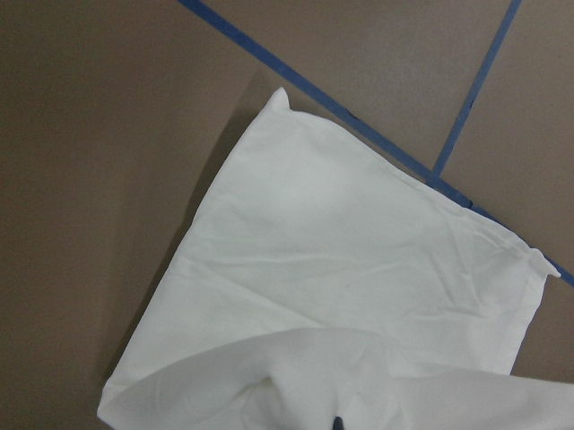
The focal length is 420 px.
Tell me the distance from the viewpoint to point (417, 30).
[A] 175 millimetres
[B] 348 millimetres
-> [B] 348 millimetres
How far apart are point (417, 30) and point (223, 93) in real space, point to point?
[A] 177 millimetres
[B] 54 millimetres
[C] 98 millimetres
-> [A] 177 millimetres
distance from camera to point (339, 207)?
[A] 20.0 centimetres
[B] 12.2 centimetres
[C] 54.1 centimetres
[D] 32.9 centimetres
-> [D] 32.9 centimetres
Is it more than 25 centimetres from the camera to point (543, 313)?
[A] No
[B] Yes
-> [B] Yes
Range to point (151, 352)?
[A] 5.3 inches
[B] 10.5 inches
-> [B] 10.5 inches
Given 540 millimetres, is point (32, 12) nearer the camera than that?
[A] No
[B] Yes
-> [B] Yes
